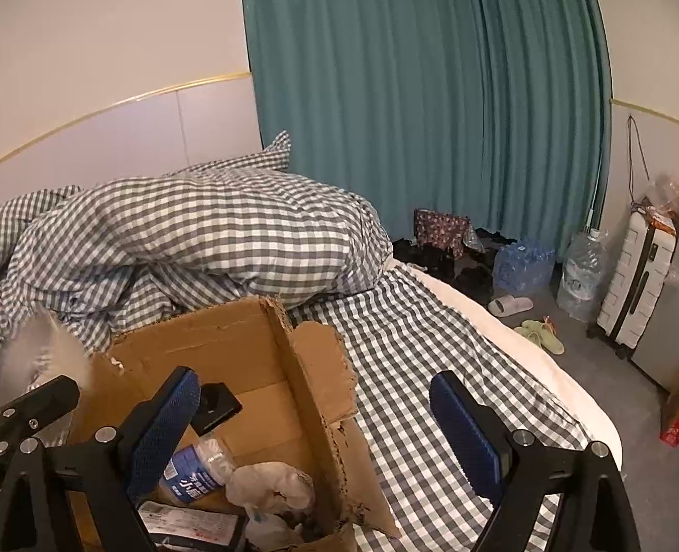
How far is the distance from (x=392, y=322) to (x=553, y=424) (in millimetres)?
300

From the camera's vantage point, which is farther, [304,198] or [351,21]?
[351,21]

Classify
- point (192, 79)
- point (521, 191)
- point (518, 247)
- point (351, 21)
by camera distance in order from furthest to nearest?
point (521, 191) > point (518, 247) > point (351, 21) > point (192, 79)

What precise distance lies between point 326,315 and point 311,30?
55.67 inches

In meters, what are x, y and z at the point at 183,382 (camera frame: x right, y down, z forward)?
(-0.055, 0.038, 0.097)

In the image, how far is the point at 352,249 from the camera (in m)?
0.428

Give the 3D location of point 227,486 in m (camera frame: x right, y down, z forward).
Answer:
(-0.112, 0.218, 0.252)

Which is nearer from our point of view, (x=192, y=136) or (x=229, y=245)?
(x=229, y=245)

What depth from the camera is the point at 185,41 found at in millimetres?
906

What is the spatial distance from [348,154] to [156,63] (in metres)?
1.060

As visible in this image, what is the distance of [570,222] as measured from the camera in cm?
153.5

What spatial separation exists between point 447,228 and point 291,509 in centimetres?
190.4

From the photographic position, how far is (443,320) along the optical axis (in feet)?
1.591

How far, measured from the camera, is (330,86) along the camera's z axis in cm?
133.3

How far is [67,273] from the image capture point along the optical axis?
387mm

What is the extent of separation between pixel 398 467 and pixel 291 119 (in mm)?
1436

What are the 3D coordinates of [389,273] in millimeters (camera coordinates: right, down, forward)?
(98, -6, 597)

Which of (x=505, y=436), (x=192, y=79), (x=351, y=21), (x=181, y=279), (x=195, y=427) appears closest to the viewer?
(x=505, y=436)

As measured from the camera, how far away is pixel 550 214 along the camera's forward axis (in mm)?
1681

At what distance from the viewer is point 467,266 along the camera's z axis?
1.809 meters

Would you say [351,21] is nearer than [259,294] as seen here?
No

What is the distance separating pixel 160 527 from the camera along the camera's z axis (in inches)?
6.55

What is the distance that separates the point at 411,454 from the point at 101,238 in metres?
0.538
